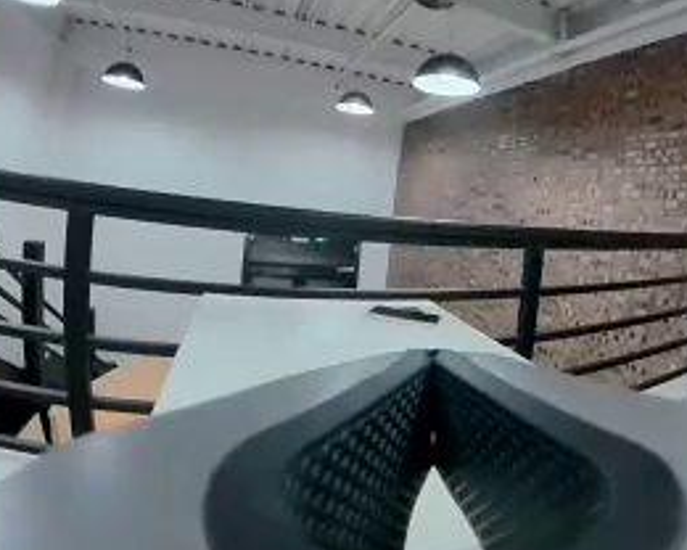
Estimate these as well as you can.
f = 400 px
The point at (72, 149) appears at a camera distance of 201.5 inches.
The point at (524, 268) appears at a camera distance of 54.1 inches.
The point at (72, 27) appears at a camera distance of 183.1 inches.
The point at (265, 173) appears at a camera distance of 228.5 inches.
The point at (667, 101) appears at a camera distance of 79.3 inches.
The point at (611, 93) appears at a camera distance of 97.2 inches.
